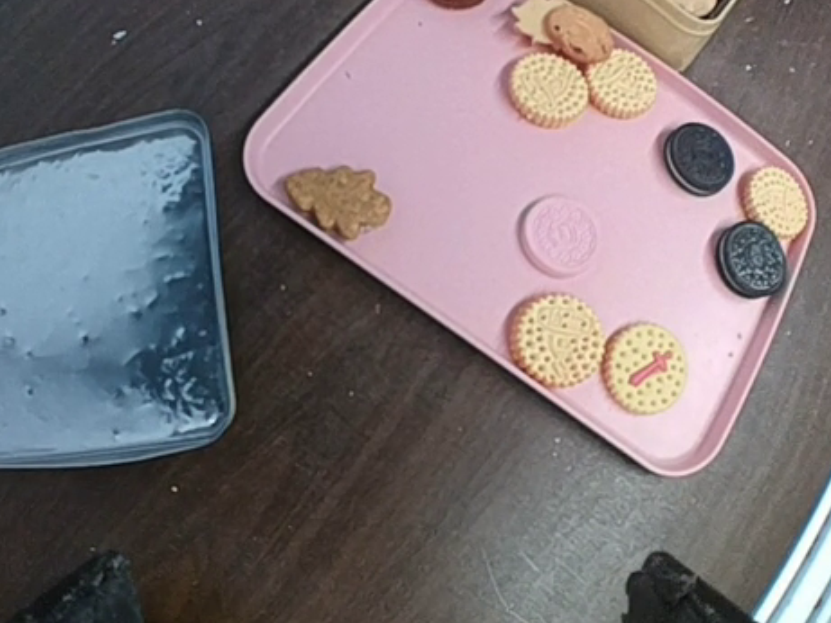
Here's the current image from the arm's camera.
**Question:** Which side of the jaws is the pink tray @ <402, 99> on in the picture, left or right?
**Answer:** Right

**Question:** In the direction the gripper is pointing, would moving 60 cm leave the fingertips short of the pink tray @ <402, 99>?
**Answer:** No

